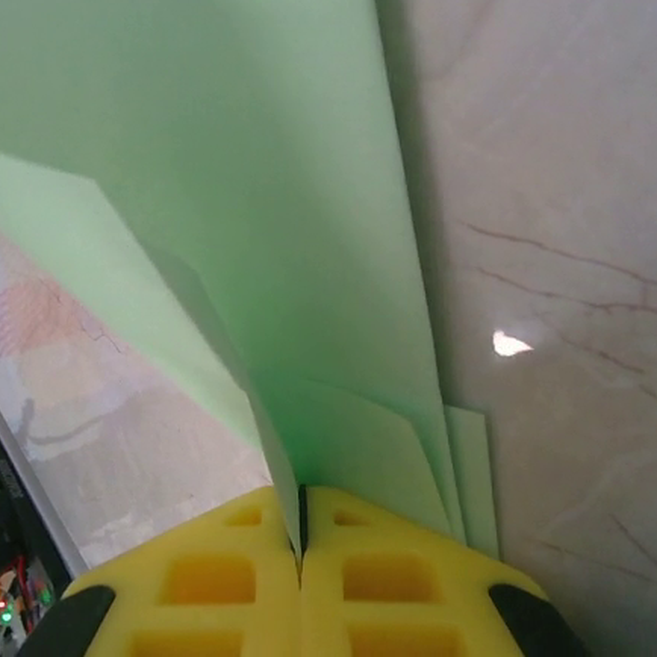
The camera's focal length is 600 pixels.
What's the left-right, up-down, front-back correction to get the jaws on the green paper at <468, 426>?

1.9 centimetres to the right, 2.9 centimetres up, 1.3 centimetres back

